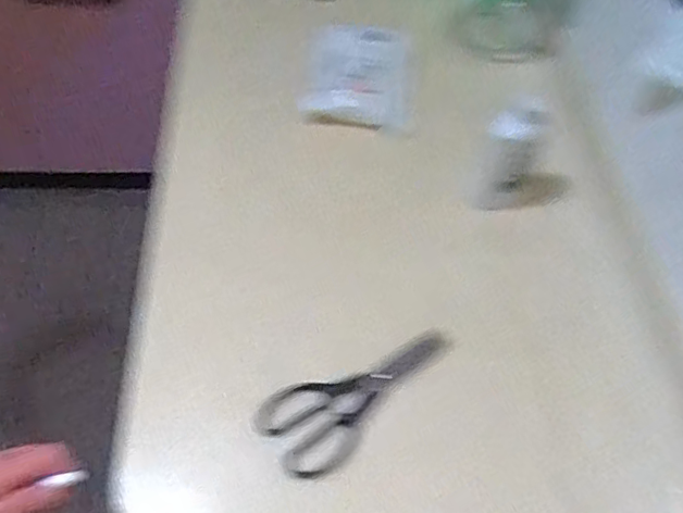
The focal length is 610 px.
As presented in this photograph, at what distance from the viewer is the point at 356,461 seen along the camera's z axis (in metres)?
0.551

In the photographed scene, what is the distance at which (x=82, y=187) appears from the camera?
167.7 cm

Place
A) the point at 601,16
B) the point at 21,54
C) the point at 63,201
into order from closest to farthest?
1. the point at 601,16
2. the point at 21,54
3. the point at 63,201

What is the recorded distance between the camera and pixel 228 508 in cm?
52.7

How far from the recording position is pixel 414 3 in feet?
3.019

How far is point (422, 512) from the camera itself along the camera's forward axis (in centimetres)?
55.7

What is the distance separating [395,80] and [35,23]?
2.905 ft

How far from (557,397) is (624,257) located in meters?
0.153

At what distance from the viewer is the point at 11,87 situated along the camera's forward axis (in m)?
1.436

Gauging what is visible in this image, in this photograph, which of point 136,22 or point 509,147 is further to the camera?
point 136,22

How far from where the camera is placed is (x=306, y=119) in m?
0.778

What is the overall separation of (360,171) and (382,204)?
0.056 metres

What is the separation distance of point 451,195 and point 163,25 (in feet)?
2.709

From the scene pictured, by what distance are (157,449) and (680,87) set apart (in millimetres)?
610

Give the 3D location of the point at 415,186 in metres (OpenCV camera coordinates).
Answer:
(0.088, -0.083, 0.721)

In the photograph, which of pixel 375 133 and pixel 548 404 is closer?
pixel 548 404

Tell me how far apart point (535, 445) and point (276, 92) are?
0.541 meters

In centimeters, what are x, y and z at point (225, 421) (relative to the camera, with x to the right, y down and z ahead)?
(-10.8, 15.3, 56.9)

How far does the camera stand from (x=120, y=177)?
1.662 metres

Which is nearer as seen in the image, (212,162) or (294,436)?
(294,436)

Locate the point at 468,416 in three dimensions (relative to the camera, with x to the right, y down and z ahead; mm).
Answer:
(120, 152, 579)

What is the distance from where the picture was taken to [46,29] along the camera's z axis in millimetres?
1261

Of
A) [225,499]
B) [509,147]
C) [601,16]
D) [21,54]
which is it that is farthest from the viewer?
[21,54]
